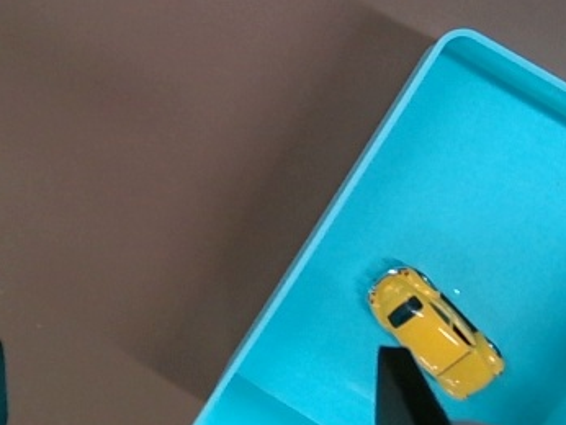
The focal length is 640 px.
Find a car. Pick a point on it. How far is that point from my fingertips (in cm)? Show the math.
Where the fingertips would meet: pixel (196, 360), depth ≈ 16.4 cm
Car: pixel (434, 329), depth ≈ 43.1 cm
Ahead = object depth - fingertip depth = 43.1 - 16.4 = 26.7 cm
Right of the fingertips ≈ 14.5 cm
Down from the fingertips ≈ 7.6 cm
Straight-line distance = √(ahead² + right² + down²) = √(26.7² + 14.5² + 7.6²) = 31.3 cm
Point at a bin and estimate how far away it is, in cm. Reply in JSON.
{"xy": [560, 161], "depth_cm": 43.1}
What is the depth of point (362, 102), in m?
0.449
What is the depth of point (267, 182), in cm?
47.2
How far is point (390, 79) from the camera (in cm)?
44.3
